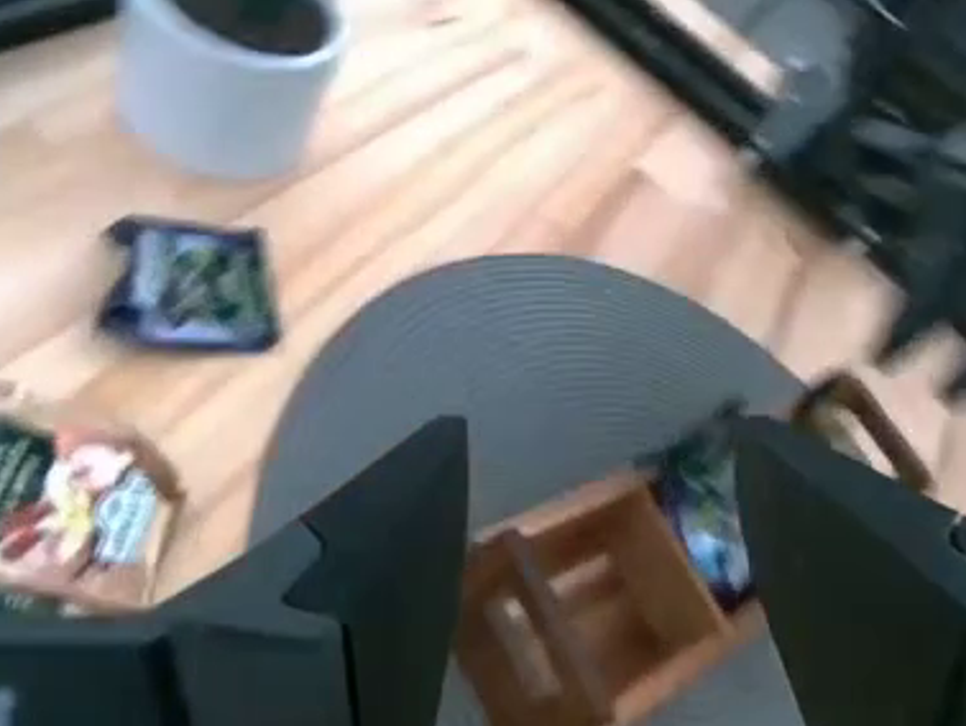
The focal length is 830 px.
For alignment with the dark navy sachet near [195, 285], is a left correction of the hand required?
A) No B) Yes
B)
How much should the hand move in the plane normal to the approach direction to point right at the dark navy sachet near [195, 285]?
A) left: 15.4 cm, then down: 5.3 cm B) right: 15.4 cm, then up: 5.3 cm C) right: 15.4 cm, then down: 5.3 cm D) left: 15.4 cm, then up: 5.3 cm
A)
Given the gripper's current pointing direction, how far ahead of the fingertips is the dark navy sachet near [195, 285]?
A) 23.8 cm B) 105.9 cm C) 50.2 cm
A)
